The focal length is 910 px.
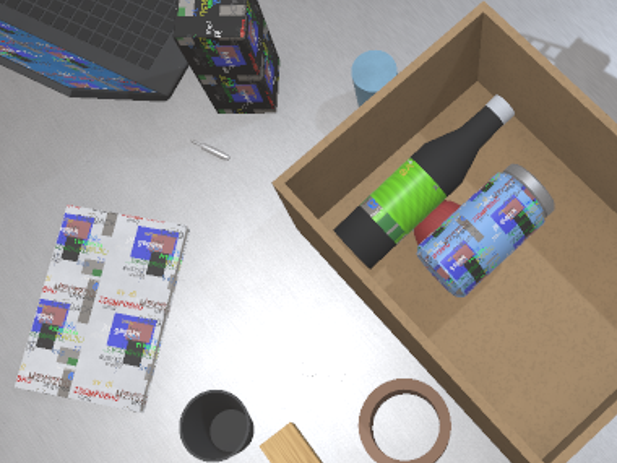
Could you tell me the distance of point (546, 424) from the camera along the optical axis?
0.99 metres

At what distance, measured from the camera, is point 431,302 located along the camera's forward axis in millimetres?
1050

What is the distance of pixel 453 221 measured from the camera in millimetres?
935

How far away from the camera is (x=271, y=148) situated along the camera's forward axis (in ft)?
3.73

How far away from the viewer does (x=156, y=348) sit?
1.08 m

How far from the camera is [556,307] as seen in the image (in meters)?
1.03

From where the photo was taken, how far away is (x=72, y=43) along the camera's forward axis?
1.20 meters

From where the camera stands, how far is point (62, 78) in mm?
1003
